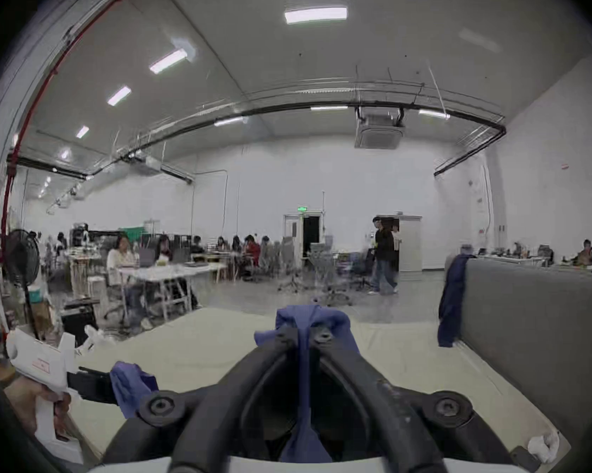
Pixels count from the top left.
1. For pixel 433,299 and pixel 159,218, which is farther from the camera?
pixel 159,218
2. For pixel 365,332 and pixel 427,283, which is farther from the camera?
pixel 427,283
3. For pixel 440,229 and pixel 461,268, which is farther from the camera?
pixel 440,229
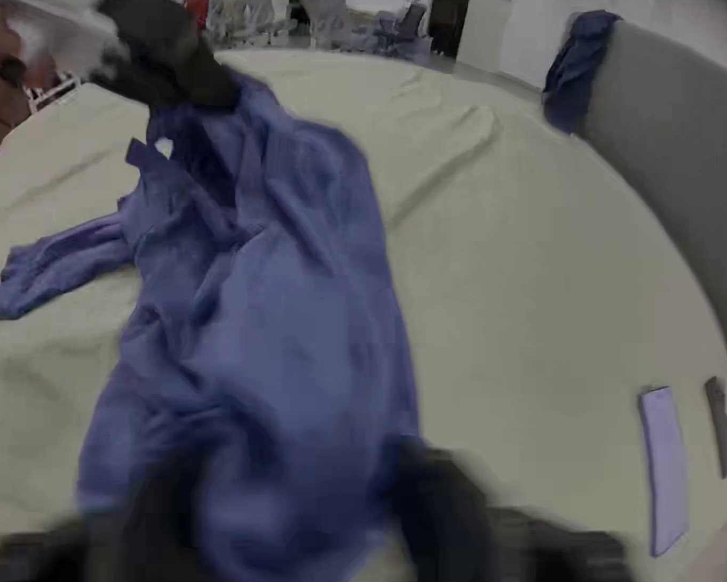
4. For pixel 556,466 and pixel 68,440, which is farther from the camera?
pixel 556,466
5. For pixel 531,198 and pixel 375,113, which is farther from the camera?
pixel 375,113
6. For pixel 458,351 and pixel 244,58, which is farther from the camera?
pixel 244,58
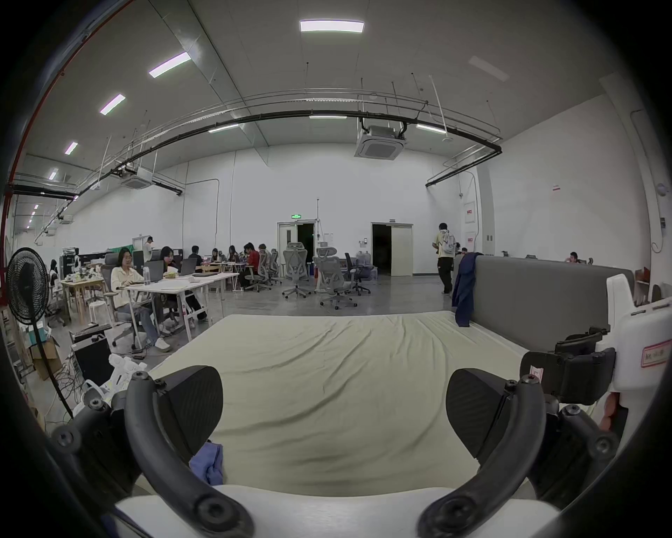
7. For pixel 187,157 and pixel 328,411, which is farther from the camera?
pixel 187,157
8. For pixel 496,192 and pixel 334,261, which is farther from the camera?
pixel 496,192
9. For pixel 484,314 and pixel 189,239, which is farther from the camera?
pixel 189,239
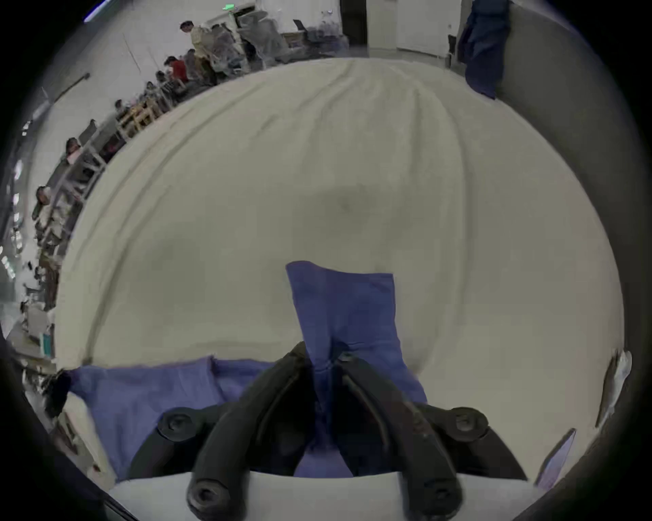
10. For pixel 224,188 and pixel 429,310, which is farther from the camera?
pixel 224,188
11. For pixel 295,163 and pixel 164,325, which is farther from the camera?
pixel 295,163
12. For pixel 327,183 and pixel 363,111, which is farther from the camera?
pixel 363,111
